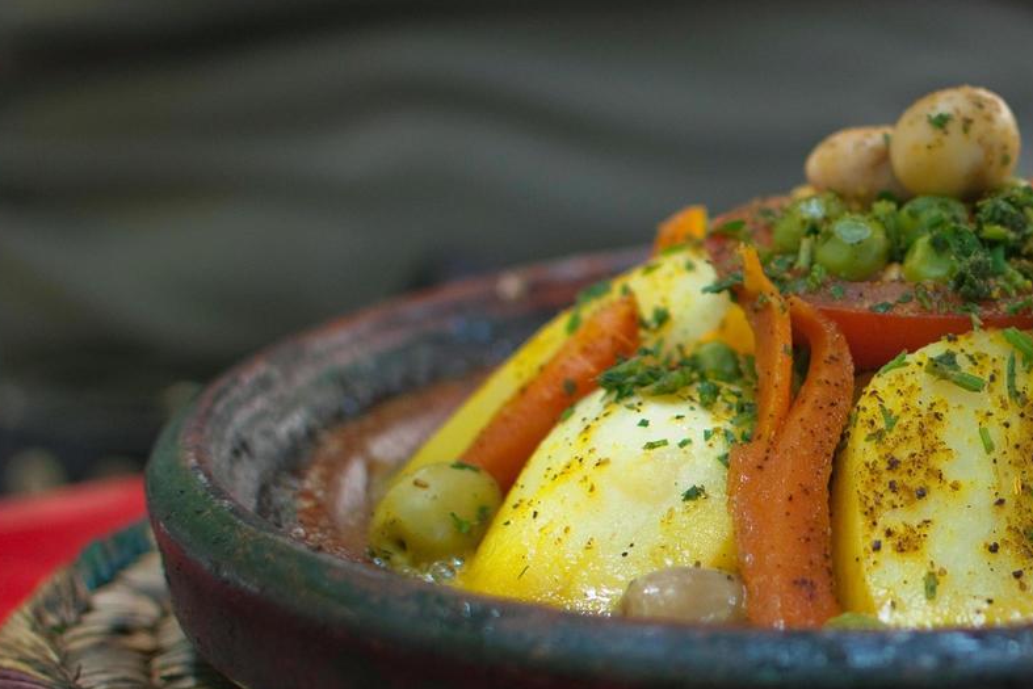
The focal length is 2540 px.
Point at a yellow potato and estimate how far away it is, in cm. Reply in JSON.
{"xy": [1008, 495], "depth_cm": 41.8}
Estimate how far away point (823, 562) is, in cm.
41.7
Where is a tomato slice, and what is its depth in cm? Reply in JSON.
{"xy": [949, 314], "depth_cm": 43.5}
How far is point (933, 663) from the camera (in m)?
0.35
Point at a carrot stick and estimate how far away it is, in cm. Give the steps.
Position in the image: (788, 461)
Endpoints: (754, 255), (788, 625)
Span in pixels = √((788 − 754)² + (625 − 255)²) = 372 px
Physical span ≈ 6.2 cm
Depth = focal length × physical span / span in pixels = 2540 × 6.2 / 372 = 42.3 cm
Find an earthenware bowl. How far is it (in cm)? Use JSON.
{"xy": [895, 685], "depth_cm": 35.4}
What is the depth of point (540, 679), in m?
0.36
